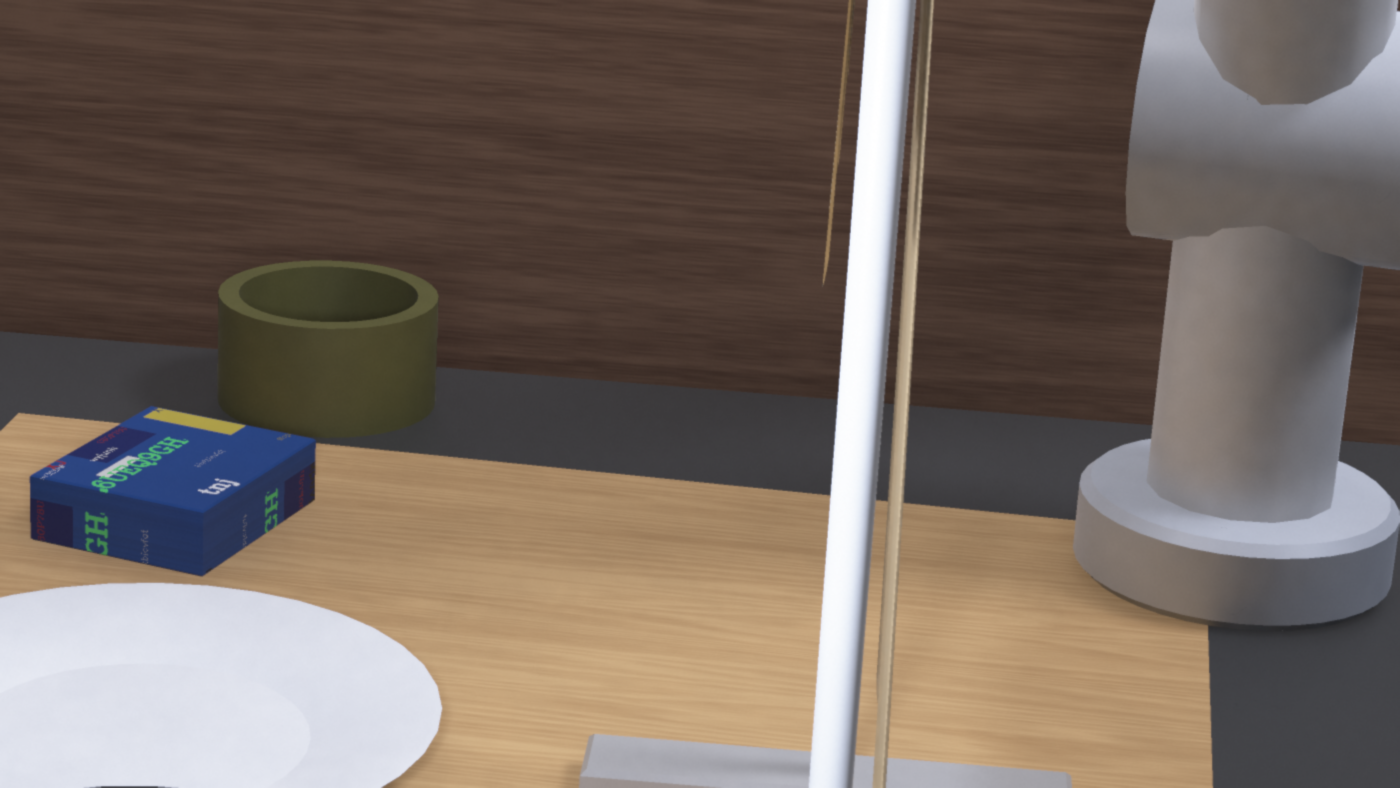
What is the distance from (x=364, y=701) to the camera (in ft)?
3.617

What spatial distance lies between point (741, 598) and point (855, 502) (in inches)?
22.51

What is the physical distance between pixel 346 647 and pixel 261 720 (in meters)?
0.049

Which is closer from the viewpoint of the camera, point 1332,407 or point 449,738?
point 449,738

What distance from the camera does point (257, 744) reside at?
3.553ft

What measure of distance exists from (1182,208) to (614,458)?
28.2cm

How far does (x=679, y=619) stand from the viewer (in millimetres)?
1210

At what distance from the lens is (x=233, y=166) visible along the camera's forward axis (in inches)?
67.59

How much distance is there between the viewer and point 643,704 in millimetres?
1139

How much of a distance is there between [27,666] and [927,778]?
311mm

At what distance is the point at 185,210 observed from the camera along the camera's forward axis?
172.7 cm

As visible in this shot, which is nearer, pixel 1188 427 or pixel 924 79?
pixel 924 79

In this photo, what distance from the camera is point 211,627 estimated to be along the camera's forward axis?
115.2 cm

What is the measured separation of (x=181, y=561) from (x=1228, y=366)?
0.397m

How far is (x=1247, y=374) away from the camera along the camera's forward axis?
1.220m

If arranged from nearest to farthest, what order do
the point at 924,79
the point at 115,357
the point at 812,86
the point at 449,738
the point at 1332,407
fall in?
1. the point at 924,79
2. the point at 449,738
3. the point at 1332,407
4. the point at 115,357
5. the point at 812,86

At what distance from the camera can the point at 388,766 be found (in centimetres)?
104.9

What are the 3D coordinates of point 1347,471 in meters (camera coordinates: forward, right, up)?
(1.297, 0.256, -0.031)

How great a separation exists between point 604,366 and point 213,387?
35.7 centimetres

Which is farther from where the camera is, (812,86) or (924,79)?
(812,86)

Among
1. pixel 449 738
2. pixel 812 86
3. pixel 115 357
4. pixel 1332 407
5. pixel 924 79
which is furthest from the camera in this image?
pixel 812 86

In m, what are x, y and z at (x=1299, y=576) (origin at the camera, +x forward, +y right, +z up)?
(1.221, 0.223, -0.068)

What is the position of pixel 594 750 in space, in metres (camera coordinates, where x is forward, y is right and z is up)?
(1.075, -0.035, -0.117)
